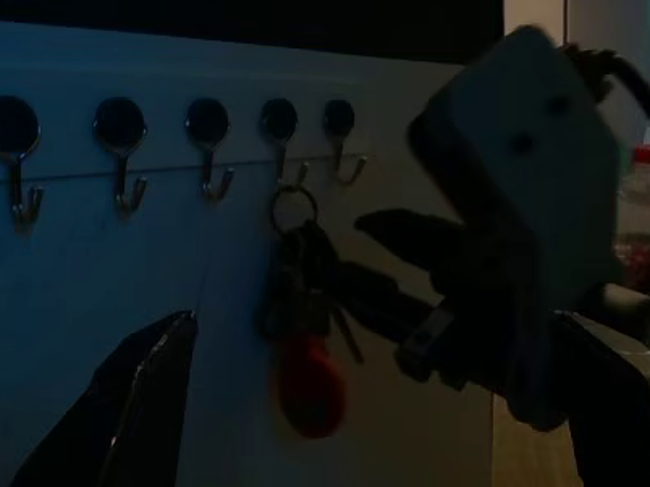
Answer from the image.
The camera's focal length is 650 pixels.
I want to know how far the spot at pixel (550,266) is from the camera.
0.195m
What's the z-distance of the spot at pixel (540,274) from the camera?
0.196m
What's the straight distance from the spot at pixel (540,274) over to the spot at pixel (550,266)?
0.004m
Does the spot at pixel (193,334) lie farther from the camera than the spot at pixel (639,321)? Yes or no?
no
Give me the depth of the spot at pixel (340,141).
0.352m
